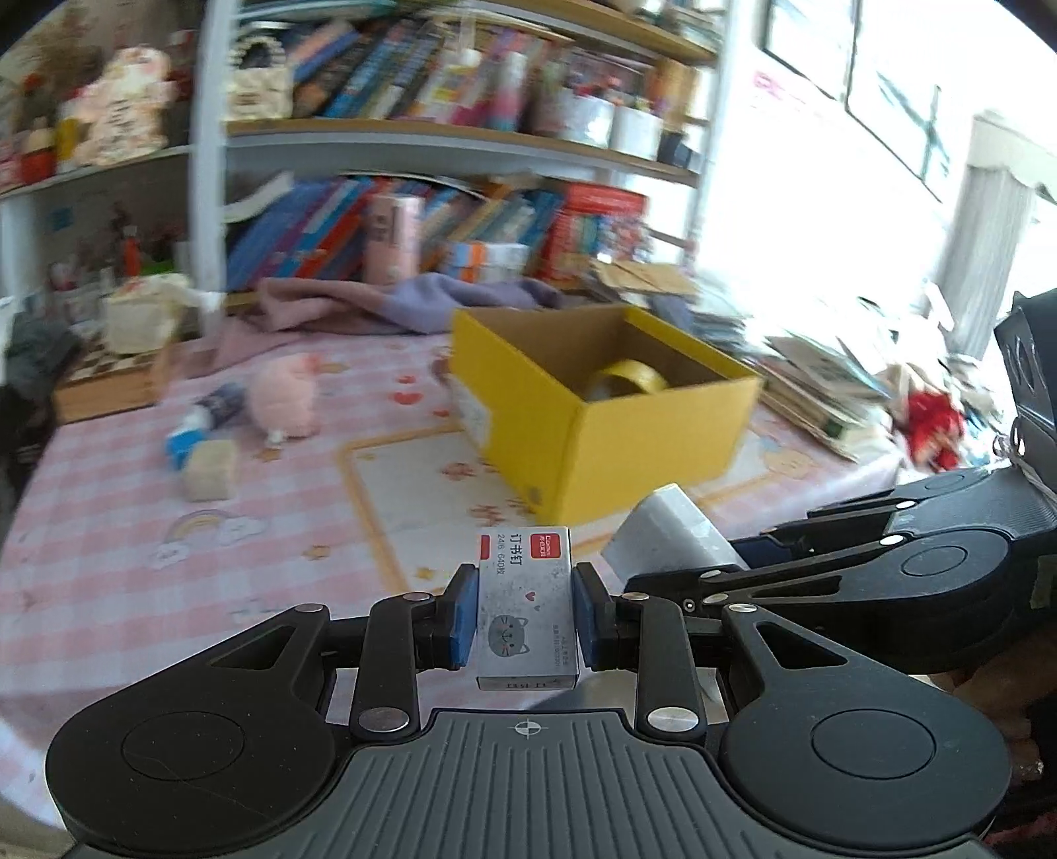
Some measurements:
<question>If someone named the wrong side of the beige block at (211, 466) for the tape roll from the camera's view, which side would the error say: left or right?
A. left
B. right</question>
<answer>A. left</answer>
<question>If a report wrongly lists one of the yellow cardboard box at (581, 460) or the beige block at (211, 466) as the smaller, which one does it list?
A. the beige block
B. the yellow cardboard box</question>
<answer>B. the yellow cardboard box</answer>
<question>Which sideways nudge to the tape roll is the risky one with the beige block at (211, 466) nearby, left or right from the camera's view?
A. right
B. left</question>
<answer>B. left</answer>
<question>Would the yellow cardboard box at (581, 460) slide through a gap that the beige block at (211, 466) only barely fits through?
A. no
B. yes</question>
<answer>A. no</answer>
